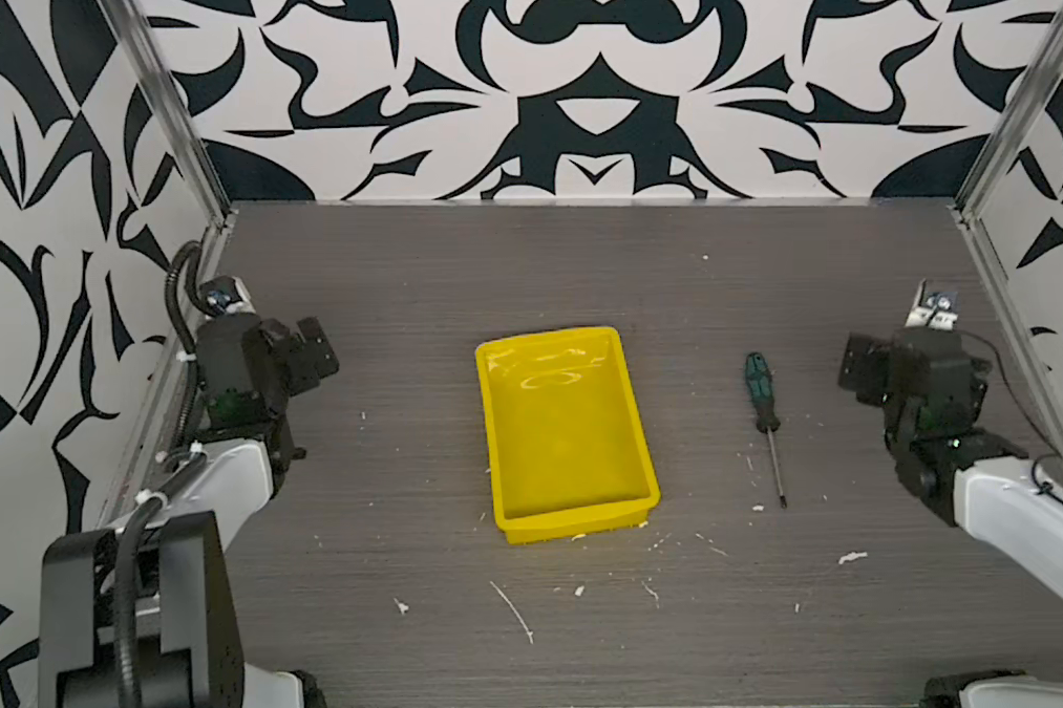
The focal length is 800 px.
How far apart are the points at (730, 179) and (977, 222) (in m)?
0.408
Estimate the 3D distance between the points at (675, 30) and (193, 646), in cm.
89.0
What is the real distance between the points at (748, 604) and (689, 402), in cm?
25.5
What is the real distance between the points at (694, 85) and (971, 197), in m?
0.494
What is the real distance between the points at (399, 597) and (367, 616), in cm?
3.9
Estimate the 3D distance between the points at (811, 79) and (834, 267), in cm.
27.9
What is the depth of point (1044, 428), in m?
1.026
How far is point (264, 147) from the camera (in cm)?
119.7
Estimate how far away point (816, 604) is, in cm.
85.5
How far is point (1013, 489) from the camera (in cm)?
58.8
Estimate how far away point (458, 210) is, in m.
1.259
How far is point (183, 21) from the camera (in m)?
1.038
